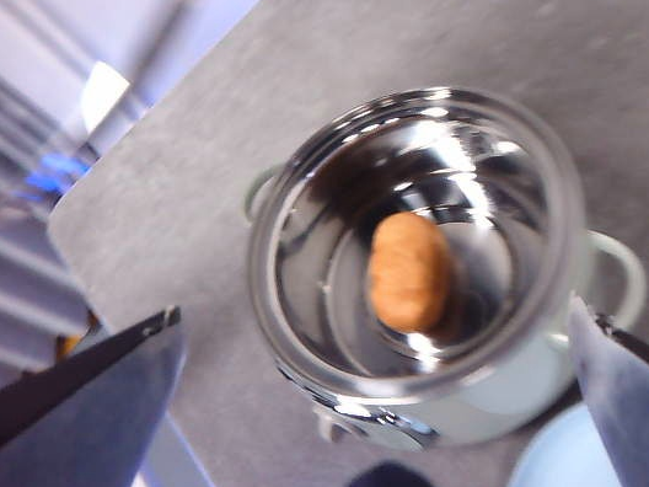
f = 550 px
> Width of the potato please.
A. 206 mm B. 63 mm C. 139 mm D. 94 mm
B
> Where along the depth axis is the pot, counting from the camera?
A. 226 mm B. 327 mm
B
